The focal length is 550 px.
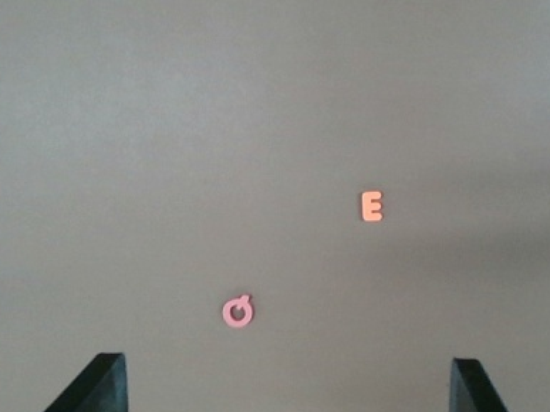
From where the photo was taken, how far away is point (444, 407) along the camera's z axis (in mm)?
626

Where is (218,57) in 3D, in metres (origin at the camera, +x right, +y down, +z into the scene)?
(-0.061, -0.162, 0.599)

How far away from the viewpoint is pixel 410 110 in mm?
588

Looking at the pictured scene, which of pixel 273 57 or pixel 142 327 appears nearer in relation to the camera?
pixel 273 57

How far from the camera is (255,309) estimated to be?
0.63 meters

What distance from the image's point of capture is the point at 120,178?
0.62 meters

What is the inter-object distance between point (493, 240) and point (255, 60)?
0.33 metres

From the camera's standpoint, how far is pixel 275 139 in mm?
605

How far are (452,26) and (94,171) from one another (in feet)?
1.39

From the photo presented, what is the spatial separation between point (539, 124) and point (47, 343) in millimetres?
603

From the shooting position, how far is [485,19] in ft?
1.87

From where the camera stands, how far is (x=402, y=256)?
0.61m

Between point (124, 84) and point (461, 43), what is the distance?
370mm

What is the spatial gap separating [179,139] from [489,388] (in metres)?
0.52

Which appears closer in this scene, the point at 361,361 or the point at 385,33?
the point at 385,33

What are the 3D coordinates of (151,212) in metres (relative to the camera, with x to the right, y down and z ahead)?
(-0.136, 0.006, 0.627)

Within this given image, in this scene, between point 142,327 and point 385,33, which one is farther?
point 142,327

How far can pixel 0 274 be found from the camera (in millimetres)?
650

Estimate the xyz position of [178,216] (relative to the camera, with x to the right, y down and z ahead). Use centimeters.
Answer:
(-10.6, 1.1, 62.5)

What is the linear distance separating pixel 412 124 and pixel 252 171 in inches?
7.23

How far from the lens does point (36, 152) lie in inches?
24.76
